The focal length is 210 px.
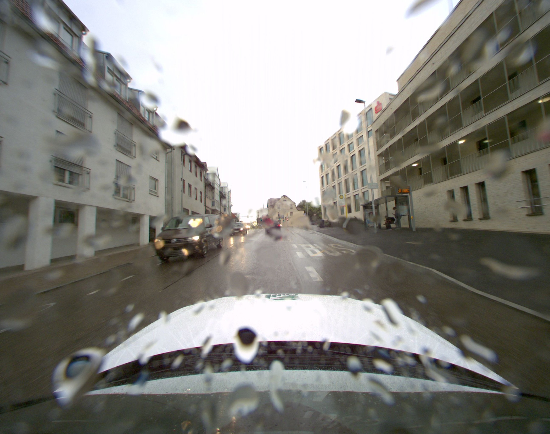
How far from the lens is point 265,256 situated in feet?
26.7

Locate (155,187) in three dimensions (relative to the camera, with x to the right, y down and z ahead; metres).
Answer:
(-9.35, -2.15, 15.59)

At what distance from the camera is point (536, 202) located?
10786 millimetres

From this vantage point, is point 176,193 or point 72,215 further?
point 176,193

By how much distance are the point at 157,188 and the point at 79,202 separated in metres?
6.63

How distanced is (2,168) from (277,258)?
9452 mm

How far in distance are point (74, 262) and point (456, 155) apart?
21724 millimetres

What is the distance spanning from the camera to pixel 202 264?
7.14 m

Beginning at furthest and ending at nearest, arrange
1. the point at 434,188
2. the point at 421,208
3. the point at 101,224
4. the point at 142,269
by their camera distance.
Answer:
the point at 421,208, the point at 434,188, the point at 142,269, the point at 101,224

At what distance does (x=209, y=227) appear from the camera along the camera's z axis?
9482 millimetres

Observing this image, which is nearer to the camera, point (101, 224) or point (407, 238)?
point (407, 238)

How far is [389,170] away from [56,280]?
24.4 metres

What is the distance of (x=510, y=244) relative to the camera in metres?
7.64

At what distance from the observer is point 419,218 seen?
56.6 ft

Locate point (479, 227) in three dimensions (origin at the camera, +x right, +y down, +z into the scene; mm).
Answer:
(11999, 719, 12336)

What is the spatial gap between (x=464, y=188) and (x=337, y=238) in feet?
34.4

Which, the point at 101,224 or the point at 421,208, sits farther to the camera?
the point at 421,208

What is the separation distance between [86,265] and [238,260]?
19.7ft

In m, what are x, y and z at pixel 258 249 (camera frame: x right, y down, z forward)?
(-1.03, 1.65, 10.33)

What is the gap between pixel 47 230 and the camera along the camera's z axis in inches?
309

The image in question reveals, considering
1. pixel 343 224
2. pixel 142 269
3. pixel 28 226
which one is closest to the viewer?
pixel 28 226

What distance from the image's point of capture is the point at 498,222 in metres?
11.2

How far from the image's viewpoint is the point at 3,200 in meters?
7.97
